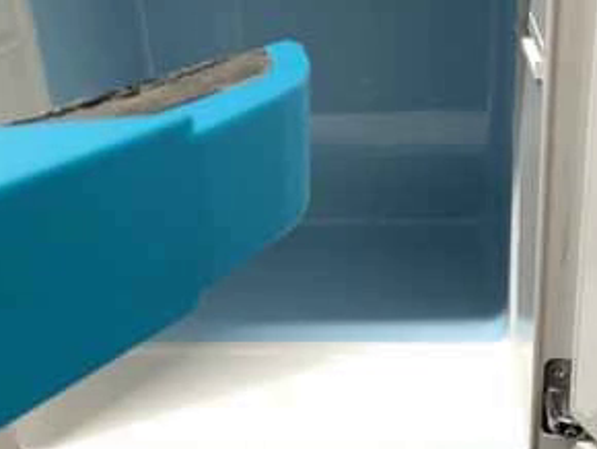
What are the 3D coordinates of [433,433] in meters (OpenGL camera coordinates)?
(0.058, -0.090, -0.383)

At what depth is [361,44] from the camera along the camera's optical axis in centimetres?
46.3

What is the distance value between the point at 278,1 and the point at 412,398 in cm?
20.8

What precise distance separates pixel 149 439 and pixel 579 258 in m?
0.204

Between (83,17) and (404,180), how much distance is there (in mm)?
190

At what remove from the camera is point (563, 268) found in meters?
0.320

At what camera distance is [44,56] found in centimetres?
39.4

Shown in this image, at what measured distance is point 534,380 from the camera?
1.119 ft

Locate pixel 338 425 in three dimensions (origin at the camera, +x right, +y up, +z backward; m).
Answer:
(0.018, -0.088, -0.396)

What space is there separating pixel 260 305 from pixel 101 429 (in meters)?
0.106

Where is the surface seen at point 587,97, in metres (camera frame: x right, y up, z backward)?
(0.096, 0.042, -0.290)

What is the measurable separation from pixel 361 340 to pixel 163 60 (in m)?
0.176

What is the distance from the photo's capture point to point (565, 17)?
11.10 inches

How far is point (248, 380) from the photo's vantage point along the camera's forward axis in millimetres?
430

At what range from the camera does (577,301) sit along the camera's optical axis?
0.317 m

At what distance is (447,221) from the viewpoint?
0.508 meters

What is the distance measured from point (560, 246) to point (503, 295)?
5.68 inches

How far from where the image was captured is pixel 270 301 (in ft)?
1.578
